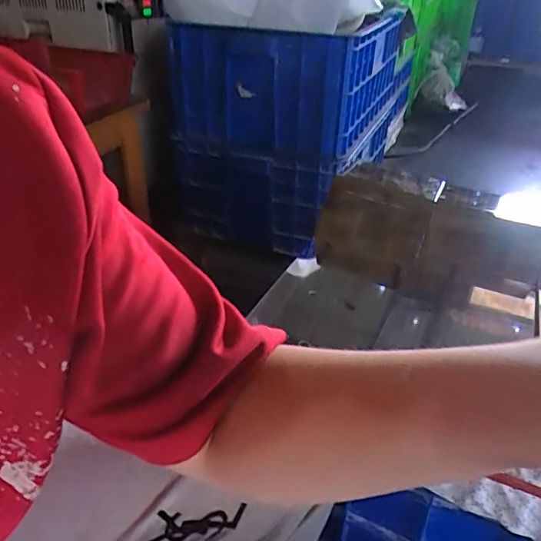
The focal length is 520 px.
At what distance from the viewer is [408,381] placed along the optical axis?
0.634 ft

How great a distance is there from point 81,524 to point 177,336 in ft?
0.808

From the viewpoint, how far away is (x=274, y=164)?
110.4 centimetres

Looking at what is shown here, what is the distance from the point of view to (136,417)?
0.231 m

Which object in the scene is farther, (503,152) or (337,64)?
(503,152)

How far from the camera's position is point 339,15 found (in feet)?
3.219

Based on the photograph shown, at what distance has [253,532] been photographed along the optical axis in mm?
410

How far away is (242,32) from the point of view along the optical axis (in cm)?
100.6

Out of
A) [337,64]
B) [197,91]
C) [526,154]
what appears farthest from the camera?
[526,154]

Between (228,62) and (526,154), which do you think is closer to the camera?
(228,62)

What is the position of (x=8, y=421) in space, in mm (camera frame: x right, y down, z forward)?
(-114, 66, 228)

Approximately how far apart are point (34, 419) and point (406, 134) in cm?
206.6

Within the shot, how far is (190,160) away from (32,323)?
1.017 meters

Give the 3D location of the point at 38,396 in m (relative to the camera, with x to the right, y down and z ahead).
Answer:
(-0.094, 0.051, 0.212)

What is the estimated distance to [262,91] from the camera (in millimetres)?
1032

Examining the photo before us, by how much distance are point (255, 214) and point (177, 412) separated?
962 mm

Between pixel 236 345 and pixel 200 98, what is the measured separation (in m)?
0.963

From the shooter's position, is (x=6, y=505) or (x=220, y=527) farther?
(x=220, y=527)

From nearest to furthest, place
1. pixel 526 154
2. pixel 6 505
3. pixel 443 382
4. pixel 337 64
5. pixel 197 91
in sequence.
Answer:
pixel 443 382 → pixel 6 505 → pixel 337 64 → pixel 197 91 → pixel 526 154

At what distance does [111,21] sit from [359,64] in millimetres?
520

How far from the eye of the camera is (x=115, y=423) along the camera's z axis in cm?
23.2

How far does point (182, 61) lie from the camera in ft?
3.591

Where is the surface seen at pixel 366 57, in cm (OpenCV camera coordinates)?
(19.4, -43.3, 106.6)
